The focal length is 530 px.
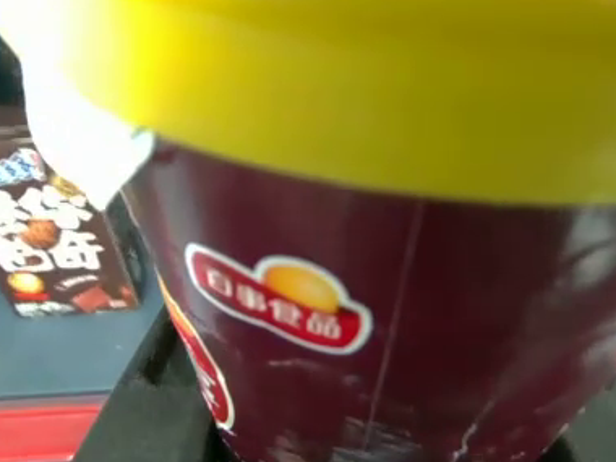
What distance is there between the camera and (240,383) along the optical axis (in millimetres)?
62

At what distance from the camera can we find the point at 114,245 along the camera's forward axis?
356 millimetres

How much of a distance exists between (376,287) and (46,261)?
36.1 cm

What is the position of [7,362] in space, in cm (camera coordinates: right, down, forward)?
(-20.6, 9.0, 36.8)

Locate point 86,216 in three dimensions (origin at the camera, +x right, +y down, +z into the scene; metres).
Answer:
(-0.137, -0.009, 0.337)

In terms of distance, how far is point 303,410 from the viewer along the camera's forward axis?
6.1cm

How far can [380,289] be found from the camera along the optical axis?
4.5 cm

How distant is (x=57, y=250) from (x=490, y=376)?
0.351m

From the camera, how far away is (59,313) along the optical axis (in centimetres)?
39.3

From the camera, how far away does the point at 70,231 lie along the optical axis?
0.342 m

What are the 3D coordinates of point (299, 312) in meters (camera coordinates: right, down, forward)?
(-0.001, 0.007, 0.049)

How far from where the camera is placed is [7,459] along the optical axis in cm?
35.6

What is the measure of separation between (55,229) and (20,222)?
20 mm

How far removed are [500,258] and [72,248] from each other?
354mm

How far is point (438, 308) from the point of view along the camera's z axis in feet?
0.150

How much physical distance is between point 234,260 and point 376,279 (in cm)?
1.2

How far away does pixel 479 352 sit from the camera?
49 millimetres
